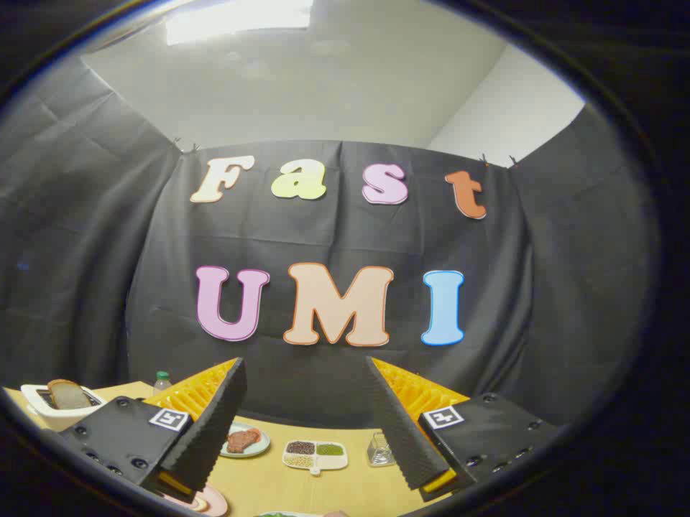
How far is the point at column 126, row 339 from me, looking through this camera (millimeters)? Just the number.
617

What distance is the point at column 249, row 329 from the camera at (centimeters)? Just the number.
69.0

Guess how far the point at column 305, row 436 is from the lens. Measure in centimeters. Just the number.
50.9

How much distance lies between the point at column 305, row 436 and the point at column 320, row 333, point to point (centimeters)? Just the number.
39.7

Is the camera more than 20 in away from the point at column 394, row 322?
yes

